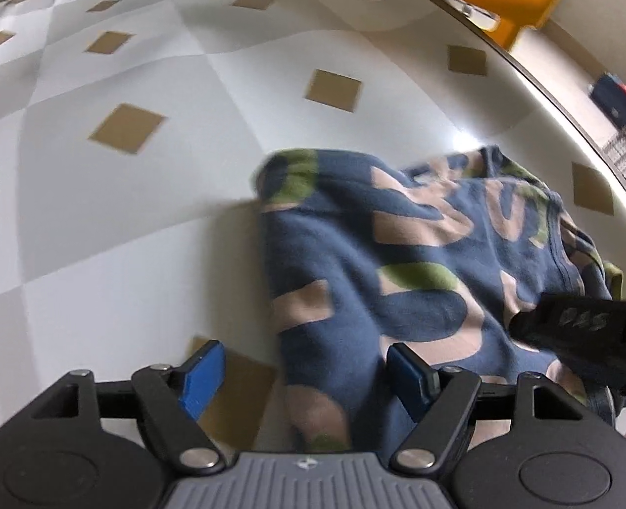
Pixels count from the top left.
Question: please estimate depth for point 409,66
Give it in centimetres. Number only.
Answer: 33.5

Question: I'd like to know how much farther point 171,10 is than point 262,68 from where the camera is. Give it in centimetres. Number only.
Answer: 5.6

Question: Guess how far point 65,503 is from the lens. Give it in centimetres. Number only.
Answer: 4.0

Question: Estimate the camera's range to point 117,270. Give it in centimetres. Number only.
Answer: 17.8

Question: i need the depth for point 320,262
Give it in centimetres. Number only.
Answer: 16.8

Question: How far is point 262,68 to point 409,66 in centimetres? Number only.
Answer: 15.0

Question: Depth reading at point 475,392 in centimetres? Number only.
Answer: 8.4

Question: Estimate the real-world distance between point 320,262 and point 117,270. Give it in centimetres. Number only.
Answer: 10.9

